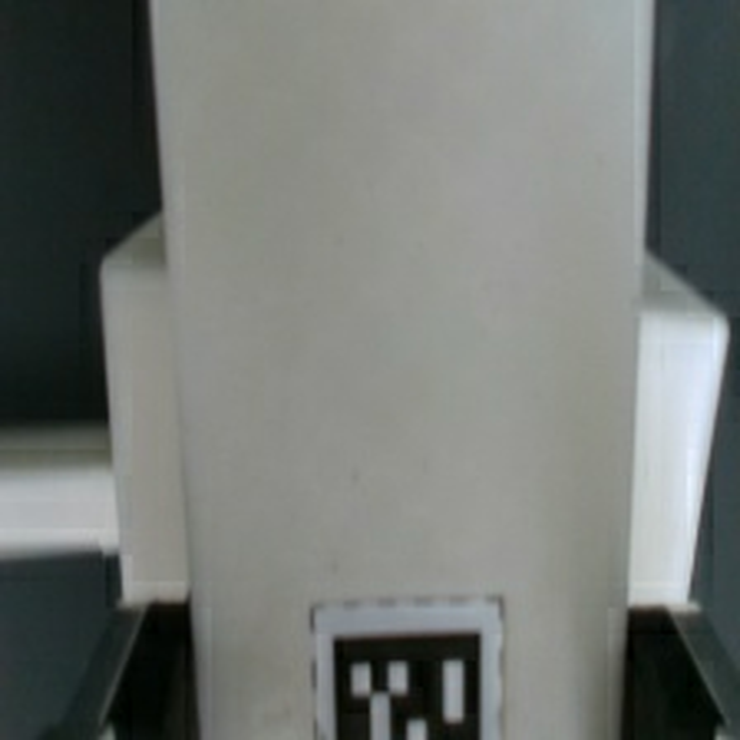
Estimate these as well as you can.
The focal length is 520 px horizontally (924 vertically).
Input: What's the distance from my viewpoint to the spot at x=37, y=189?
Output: 9 in or so.
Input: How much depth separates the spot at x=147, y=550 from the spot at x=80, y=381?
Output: Looks like 6 in.
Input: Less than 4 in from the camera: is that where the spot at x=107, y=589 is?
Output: no
